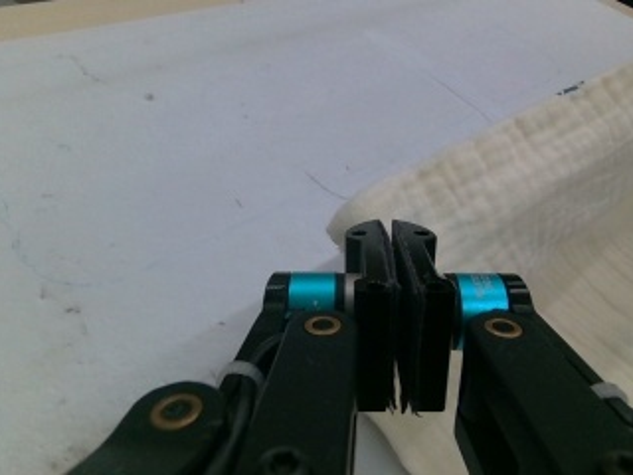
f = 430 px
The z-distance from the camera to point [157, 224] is 0.20 m.
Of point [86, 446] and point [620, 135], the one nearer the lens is point [86, 446].
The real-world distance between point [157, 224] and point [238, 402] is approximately 0.16 m.
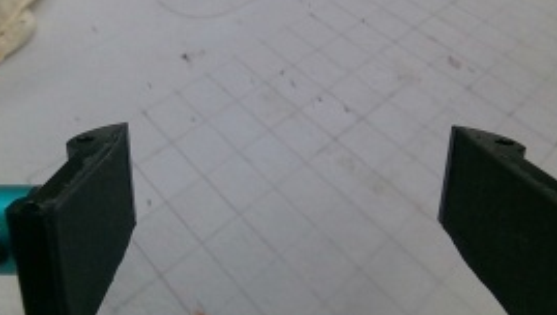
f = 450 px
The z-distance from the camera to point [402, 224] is 0.19 m.
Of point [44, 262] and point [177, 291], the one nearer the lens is point [44, 262].
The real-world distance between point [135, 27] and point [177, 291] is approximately 0.15 m.
